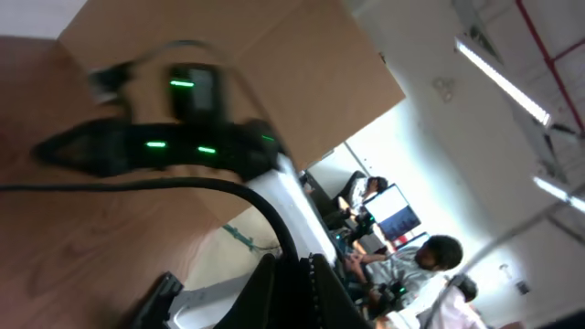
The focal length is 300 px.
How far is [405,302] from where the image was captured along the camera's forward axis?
1.64 m

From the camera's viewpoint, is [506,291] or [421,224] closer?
[421,224]

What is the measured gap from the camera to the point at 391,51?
3253 millimetres

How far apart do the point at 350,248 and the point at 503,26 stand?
2.47 m

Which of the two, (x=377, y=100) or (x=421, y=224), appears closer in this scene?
(x=377, y=100)

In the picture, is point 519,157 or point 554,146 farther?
point 519,157

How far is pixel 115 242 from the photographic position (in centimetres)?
70.8

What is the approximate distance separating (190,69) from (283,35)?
0.60m

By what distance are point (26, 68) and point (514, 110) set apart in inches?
158.56

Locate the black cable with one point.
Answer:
[229, 189]

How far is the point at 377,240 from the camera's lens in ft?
7.99

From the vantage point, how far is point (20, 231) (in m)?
0.56

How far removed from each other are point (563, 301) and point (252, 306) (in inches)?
226.00

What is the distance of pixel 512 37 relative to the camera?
8.881ft

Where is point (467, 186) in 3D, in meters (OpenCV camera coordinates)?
(2.157, 0.274, 3.682)

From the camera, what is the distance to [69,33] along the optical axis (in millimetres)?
920

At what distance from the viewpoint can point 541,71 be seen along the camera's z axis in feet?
8.87

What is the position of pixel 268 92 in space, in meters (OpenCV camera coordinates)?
(-0.083, -0.226, 0.933)
